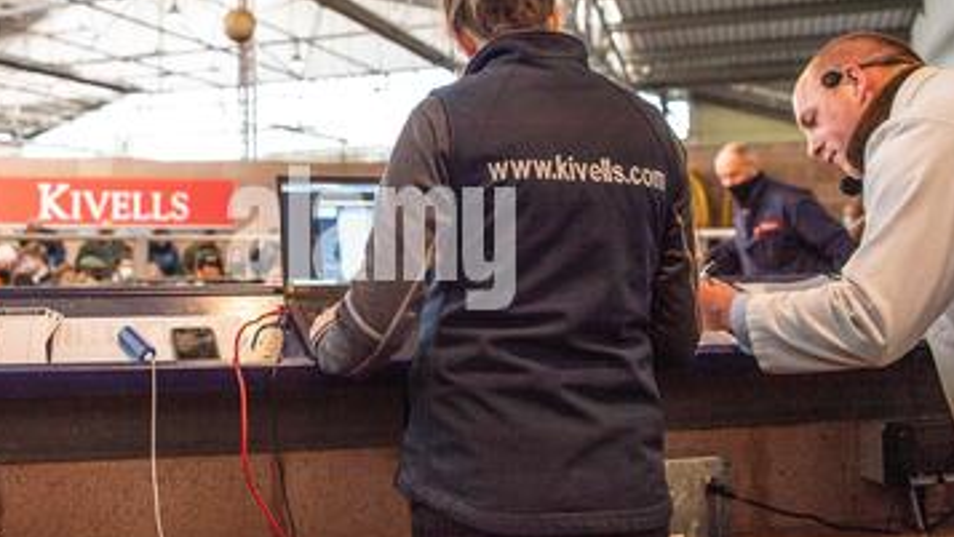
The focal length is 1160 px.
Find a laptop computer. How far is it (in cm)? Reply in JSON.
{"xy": [322, 241], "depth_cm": 214.4}
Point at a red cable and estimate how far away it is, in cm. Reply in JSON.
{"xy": [247, 439], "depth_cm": 212.0}
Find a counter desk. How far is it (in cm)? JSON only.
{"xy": [212, 391], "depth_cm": 205.4}
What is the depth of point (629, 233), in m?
1.556
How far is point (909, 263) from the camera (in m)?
1.438
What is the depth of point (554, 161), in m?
1.530
